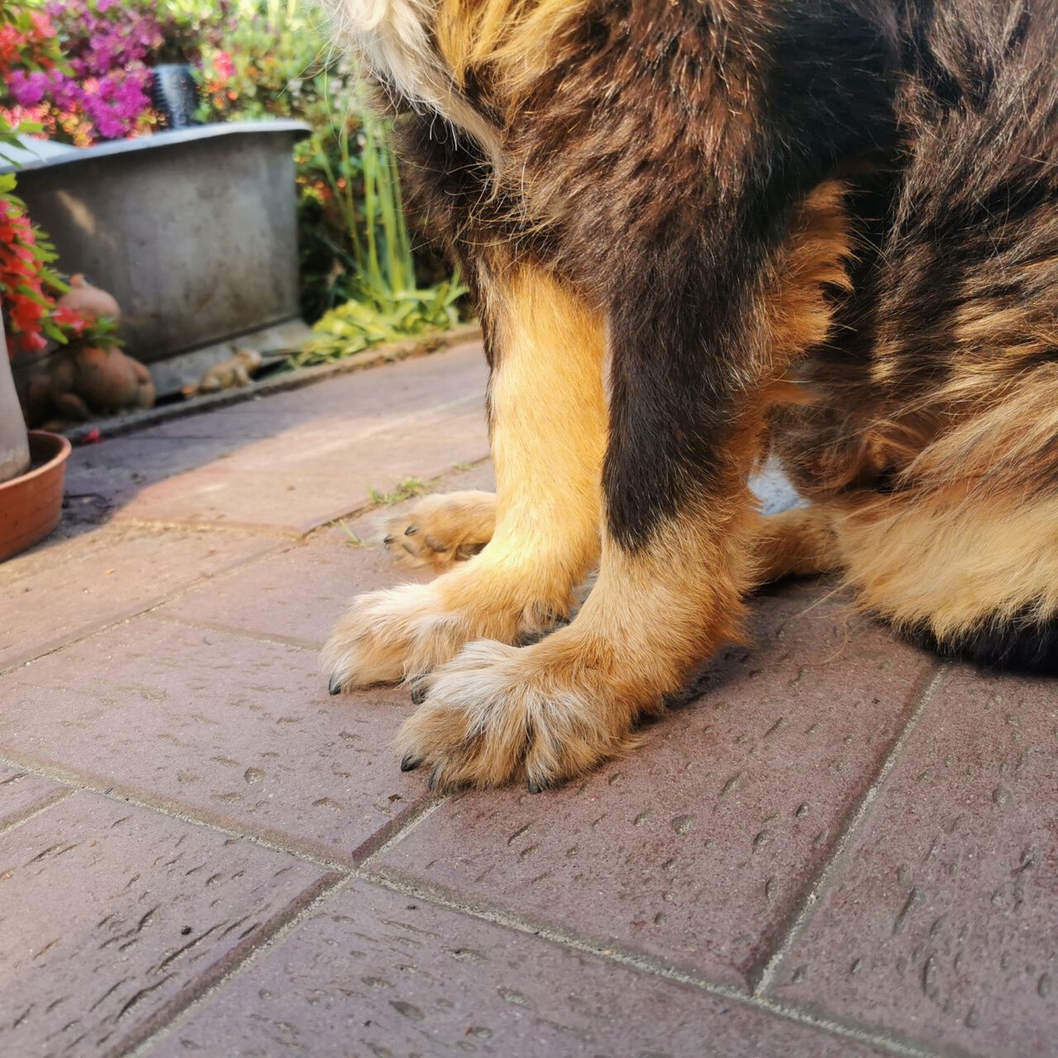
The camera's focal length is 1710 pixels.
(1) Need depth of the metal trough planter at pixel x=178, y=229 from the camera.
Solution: 98.1 inches
